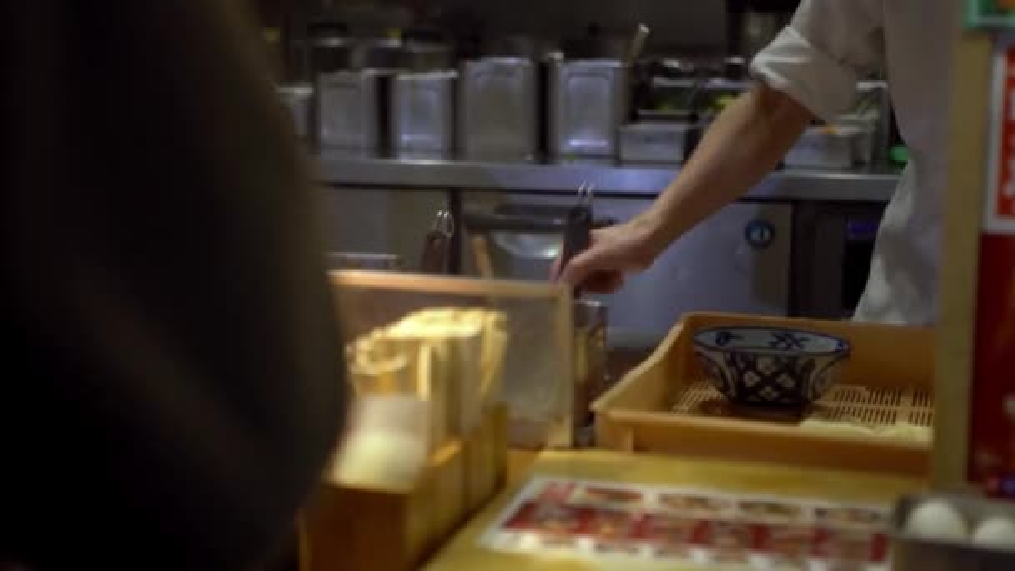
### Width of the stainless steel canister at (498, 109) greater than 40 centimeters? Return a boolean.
False

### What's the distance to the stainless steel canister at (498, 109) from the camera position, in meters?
Its depth is about 4.641 meters.

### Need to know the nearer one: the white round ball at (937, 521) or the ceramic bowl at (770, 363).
The white round ball is in front.

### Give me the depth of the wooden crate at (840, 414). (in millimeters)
Maybe 2460 millimeters.

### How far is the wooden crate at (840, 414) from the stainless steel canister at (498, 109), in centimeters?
Just about 227.1 centimeters.

